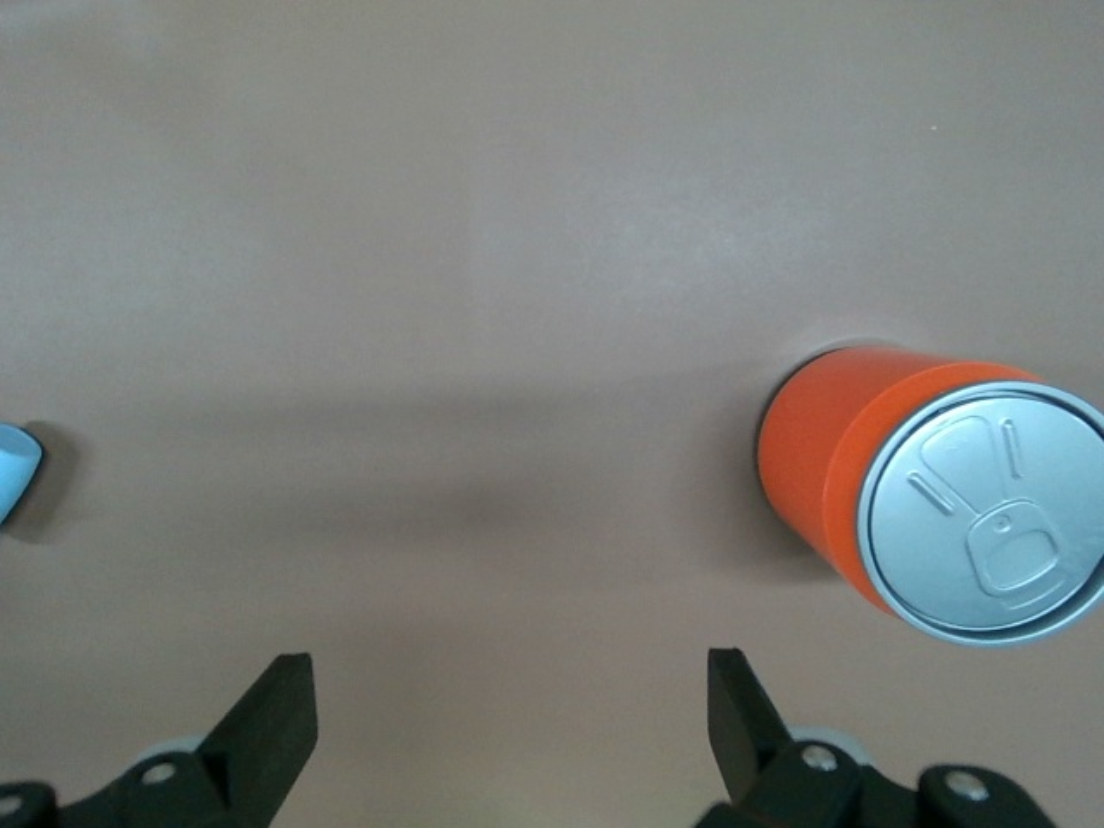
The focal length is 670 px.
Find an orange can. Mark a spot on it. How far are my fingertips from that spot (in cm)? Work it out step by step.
Where the fingertips would meet: at (512, 659), depth: about 16.4 cm
Orange can: at (940, 478), depth: about 39.6 cm
Forward = object depth - fingertip depth = 39.6 - 16.4 = 23.2 cm
Right of the fingertips: about 24.1 cm
Down from the fingertips: about -2.3 cm
Distance = sqrt(forward^2 + right^2 + down^2) = sqrt(23.2^2 + 24.1^2 + (-2.3)^2) = 33.5 cm
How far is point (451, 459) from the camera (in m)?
0.618
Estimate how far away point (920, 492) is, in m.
0.399
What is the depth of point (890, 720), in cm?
64.3
